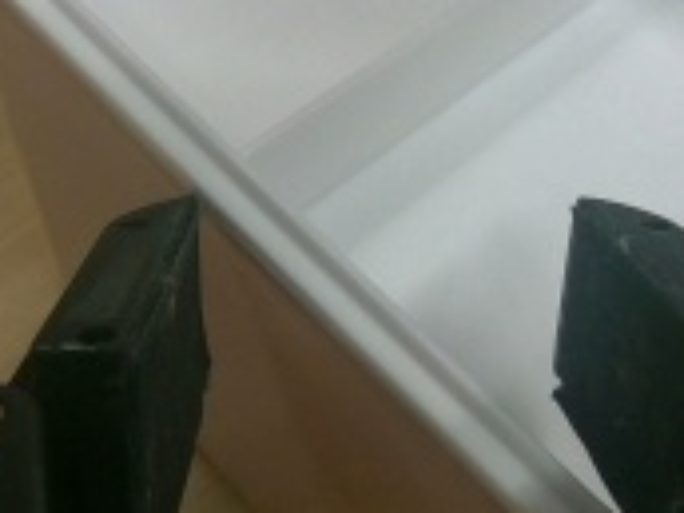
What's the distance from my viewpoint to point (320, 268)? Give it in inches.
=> 3.5
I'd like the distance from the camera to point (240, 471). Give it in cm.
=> 18.4
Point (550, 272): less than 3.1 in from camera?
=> No
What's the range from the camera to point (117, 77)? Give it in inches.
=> 4.0
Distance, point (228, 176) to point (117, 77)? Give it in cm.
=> 2.0
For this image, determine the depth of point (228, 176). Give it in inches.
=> 3.8
